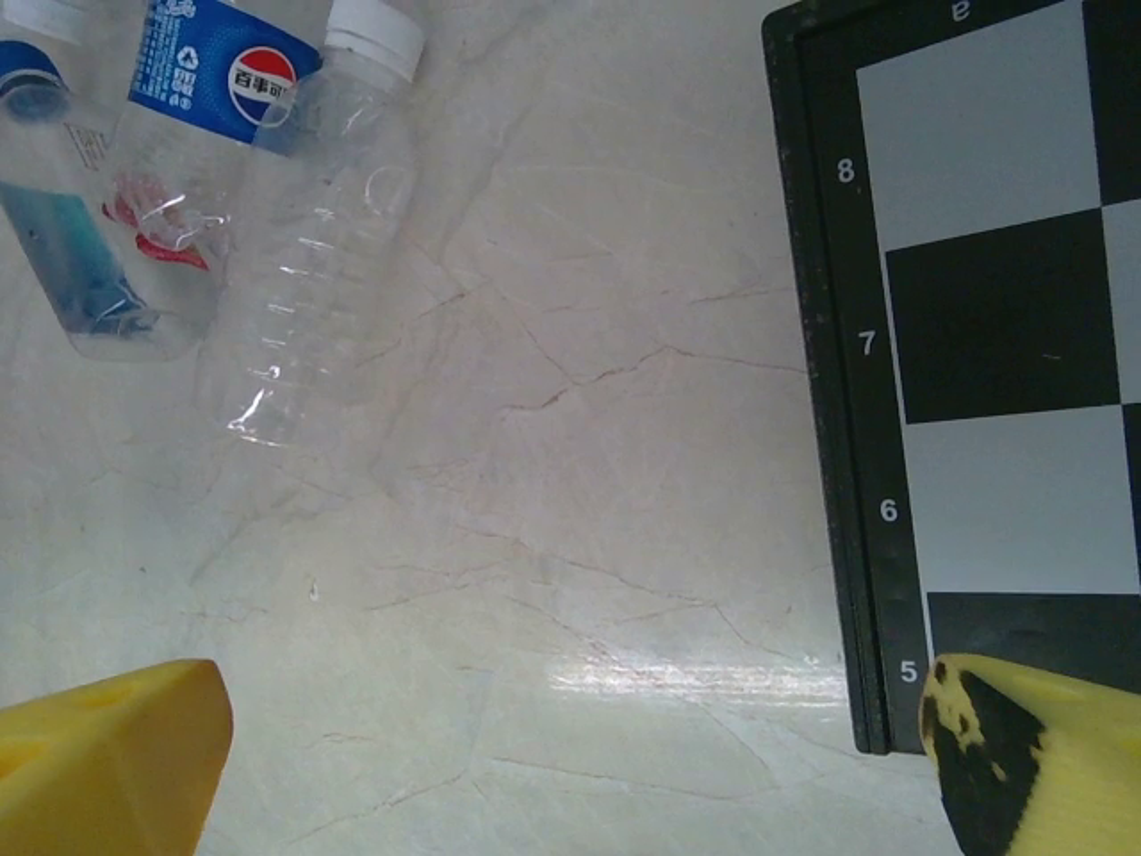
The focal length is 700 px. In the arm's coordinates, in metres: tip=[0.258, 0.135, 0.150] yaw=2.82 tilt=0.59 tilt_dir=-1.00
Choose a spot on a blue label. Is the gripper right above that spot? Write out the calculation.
Blue label: pixel (211, 70)
Spot straight below the gripper: (780, 501)
Error right in the image ≈ -0.182 m
Error up in the image ≈ 0.145 m
Image right, in the arm's axes = (cos(yaw), sin(yaw)) = (cos(2.82), sin(2.82)) = (-0.949, 0.316)
Image up, in the arm's axes = (-sin(yaw), cos(yaw)) = (-0.316, -0.949)
Move = error right × image right + error up × image up = -0.182 × (-0.949, 0.316) + 0.145 × (-0.316, -0.949) = (0.127, -0.195) m
Target = tip + move = (0.258, 0.135) + (0.127, -0.195) = (0.385, -0.060) m
Length of the move = √(0.127² + (-0.195)²) = 0.233 m
Lined up (within 0.02 m)? 0.233 ≥ 0.02, so no
